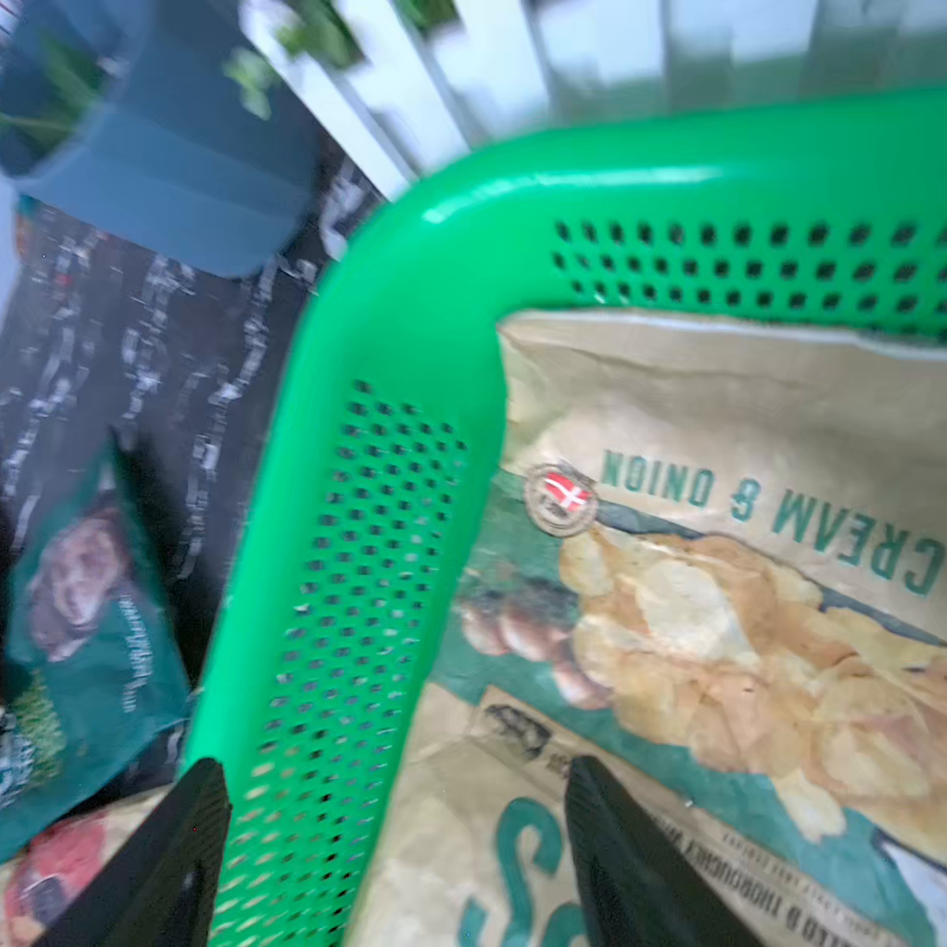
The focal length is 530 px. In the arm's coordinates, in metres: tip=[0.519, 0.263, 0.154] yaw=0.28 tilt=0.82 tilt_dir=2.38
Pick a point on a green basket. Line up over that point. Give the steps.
Green basket: at (917, 215)
Where the gripper would land: (549, 693)
Gap right in the picture ~ 0.098 m
Gap up in the picture ~ 0.105 m
Picture right, in the arm's axes = (cos(yaw), sin(yaw)) = (cos(0.28), sin(0.28)) = (0.961, 0.276)
Picture up, in the arm's axes = (-sin(yaw), cos(yaw)) = (-0.276, 0.961)
Move = gap right * picture right + gap up * picture up = 0.098 * (0.961, 0.276) + 0.105 * (-0.276, 0.961) = (0.065, 0.128) m
Goal = tip + move = (0.519, 0.263) + (0.065, 0.128) = (0.584, 0.391) m
Length of the move = sqrt(0.065**2 + 0.128**2) = 0.144 m
Lined up before the move (within 0.02 m)? 0.144 >= 0.02, so no
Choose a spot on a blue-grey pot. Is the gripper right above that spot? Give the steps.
Blue-grey pot: at (185, 175)
Where the gripper would land: (549, 693)
Gap right in the picture ~ -0.147 m
Gap up in the picture ~ 0.216 m
Picture right, in the arm's axes = (cos(yaw), sin(yaw)) = (cos(0.28), sin(0.28)) = (0.961, 0.276)
Picture up, in the arm's axes = (-sin(yaw), cos(yaw)) = (-0.276, 0.961)
Move = gap right * picture right + gap up * picture up = -0.147 * (0.961, 0.276) + 0.216 * (-0.276, 0.961) = (-0.201, 0.167) m
Goal = tip + move = (0.519, 0.263) + (-0.201, 0.167) = (0.318, 0.430) m
Length of the move = sqrt((-0.201)**2 + 0.167**2) = 0.261 m
Lined up (within 0.02 m)? 0.261 >= 0.02, so no
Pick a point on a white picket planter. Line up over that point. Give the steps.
White picket planter: at (538, 64)
Where the gripper would land: (549, 693)
Gap right in the picture ~ 0.020 m (as if seen from straight overhead; perspective puts the point's pixel left of the landing spot)
Gap up in the picture ~ 0.194 m
Picture right, in the arm's axes = (cos(yaw), sin(yaw)) = (cos(0.28), sin(0.28)) = (0.961, 0.276)
Picture up, in the arm's axes = (-sin(yaw), cos(yaw)) = (-0.276, 0.961)
Move = gap right * picture right + gap up * picture up = 0.020 * (0.961, 0.276) + 0.194 * (-0.276, 0.961) = (-0.034, 0.192) m
Goal = tip + move = (0.519, 0.263) + (-0.034, 0.192) = (0.485, 0.455) m
Length of the move = sqrt((-0.034)**2 + 0.192**2) = 0.195 m
Lined up before the move (within 0.02 m)? 0.195 >= 0.02, so no
